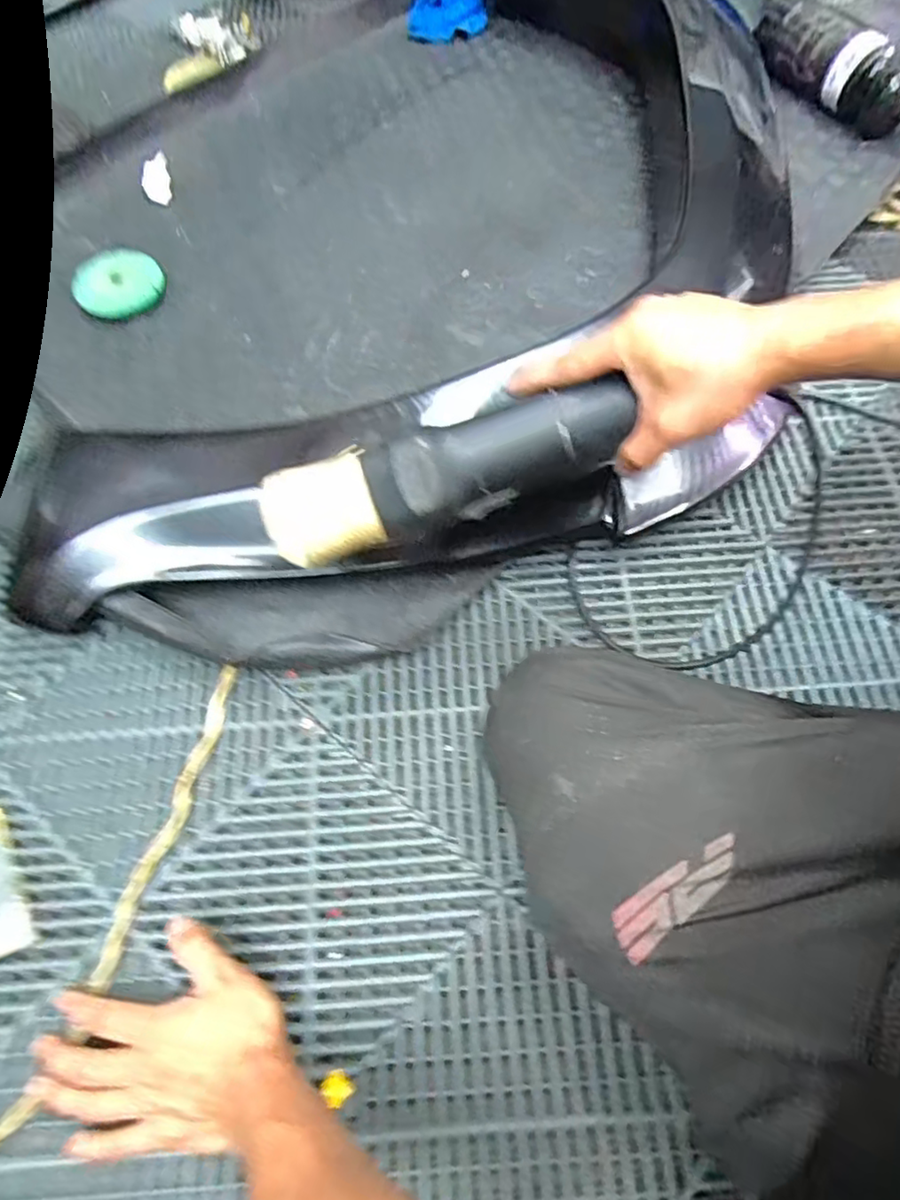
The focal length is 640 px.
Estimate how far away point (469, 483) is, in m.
0.395
